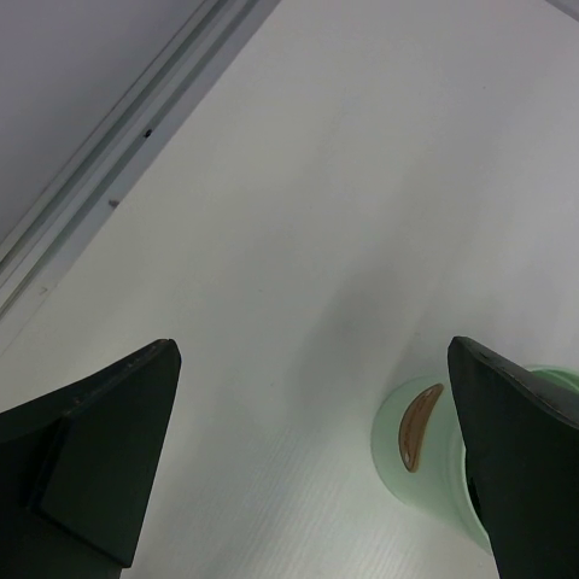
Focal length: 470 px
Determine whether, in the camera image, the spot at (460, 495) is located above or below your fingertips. below
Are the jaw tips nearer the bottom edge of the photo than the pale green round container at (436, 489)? no
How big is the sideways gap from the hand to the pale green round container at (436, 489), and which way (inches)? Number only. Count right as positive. 2.8
